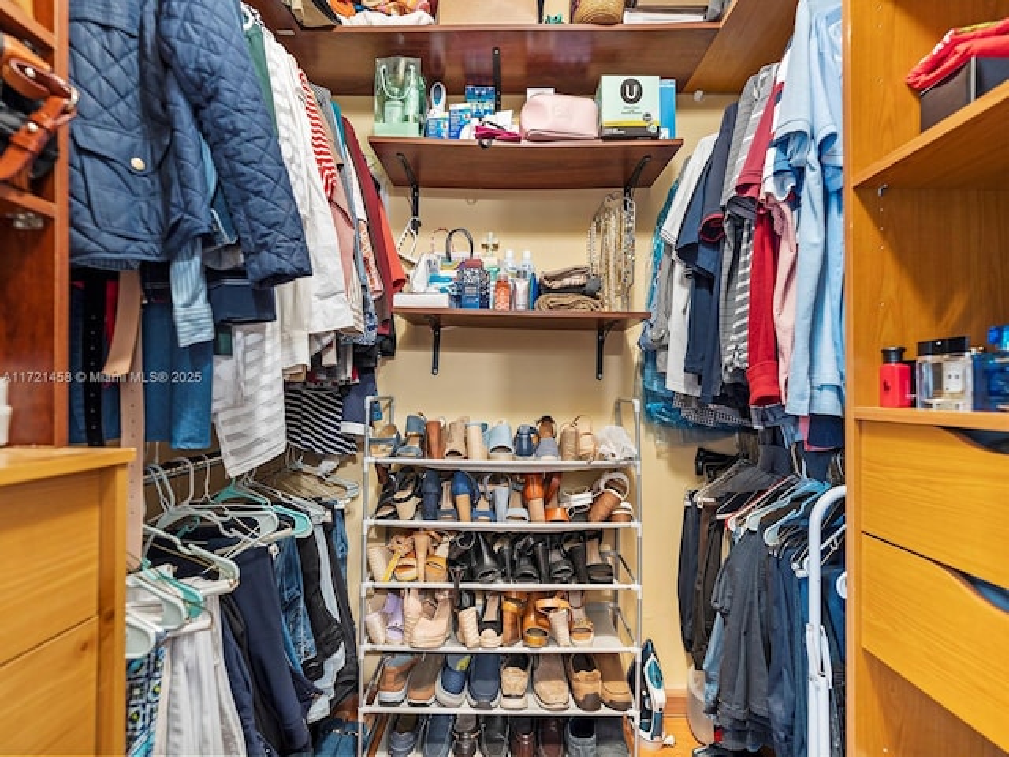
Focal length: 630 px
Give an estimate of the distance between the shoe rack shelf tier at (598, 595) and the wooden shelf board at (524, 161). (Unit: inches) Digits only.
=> 53.7
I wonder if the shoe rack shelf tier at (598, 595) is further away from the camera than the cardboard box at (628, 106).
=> yes
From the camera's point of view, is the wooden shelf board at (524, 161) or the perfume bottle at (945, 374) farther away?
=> wooden shelf board
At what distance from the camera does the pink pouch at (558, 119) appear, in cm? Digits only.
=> 178.3
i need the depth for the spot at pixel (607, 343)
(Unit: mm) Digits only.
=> 2091
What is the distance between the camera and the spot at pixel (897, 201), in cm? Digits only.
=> 105.0
